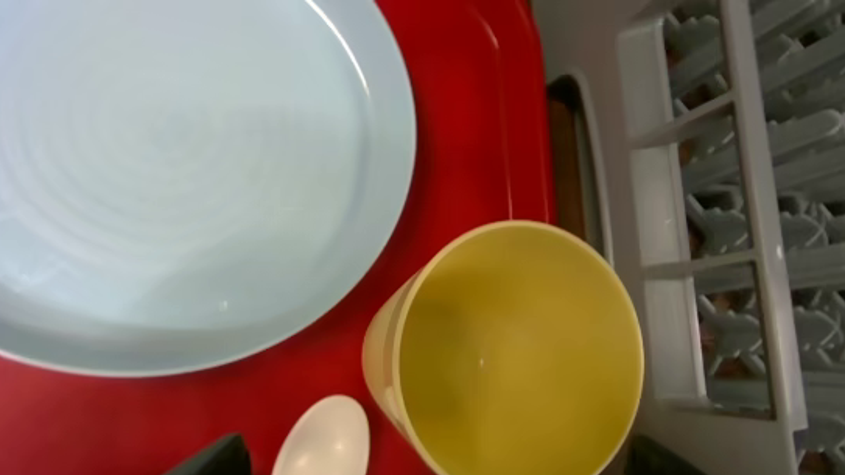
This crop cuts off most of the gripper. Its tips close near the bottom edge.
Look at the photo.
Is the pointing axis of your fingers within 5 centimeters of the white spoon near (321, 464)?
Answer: No
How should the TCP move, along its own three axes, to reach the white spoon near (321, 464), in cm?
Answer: Left by 4.3 centimeters, then down by 6.8 centimeters, then forward by 6.4 centimeters
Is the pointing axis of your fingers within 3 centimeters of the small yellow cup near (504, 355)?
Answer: No
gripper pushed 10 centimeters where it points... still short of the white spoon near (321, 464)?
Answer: No
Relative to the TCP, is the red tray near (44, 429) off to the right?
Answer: No
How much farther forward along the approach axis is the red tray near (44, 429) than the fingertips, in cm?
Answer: Around 5.4 centimeters
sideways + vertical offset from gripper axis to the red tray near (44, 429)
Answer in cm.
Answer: Left by 12.9 centimeters, then down by 4.3 centimeters
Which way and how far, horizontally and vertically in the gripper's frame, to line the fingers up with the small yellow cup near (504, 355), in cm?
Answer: Right by 2.5 centimeters, then down by 4.0 centimeters
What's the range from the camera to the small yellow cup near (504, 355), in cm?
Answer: Around 19.6 centimeters
